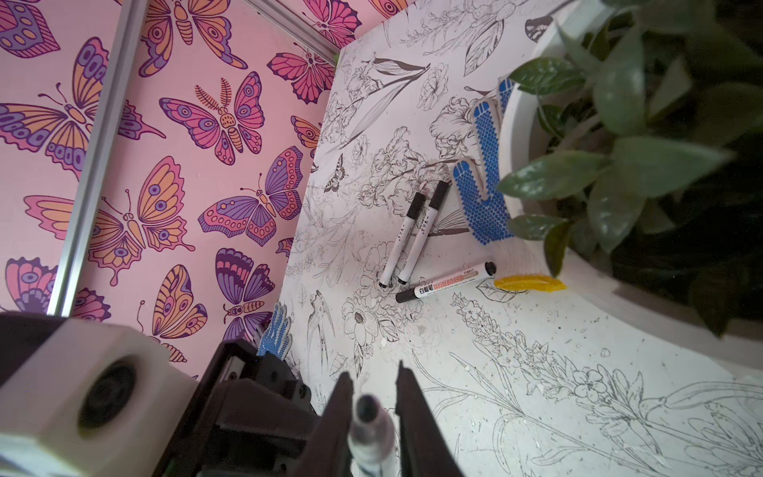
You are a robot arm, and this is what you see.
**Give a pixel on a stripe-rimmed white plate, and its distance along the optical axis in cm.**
The camera can't see the stripe-rimmed white plate from here.

